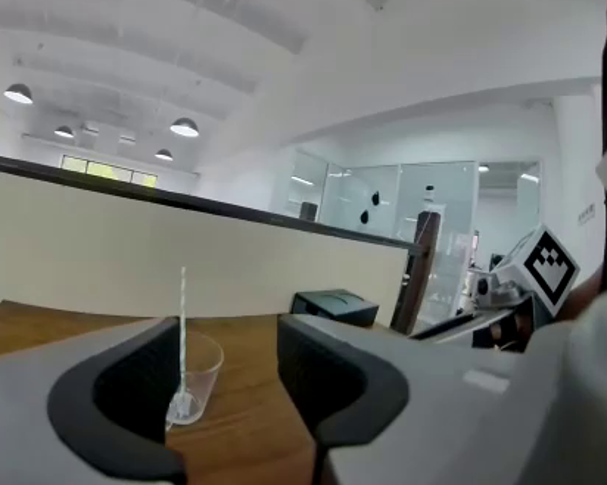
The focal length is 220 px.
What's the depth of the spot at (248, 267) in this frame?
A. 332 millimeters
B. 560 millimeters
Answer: B
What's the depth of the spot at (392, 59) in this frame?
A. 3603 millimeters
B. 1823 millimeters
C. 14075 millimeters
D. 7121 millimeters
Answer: B
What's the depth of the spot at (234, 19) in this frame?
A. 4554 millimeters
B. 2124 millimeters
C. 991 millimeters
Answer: B
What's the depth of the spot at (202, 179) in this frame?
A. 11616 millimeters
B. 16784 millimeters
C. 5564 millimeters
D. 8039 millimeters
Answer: C
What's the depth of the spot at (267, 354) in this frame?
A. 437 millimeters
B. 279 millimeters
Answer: A
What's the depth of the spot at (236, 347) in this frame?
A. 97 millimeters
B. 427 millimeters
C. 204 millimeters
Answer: B
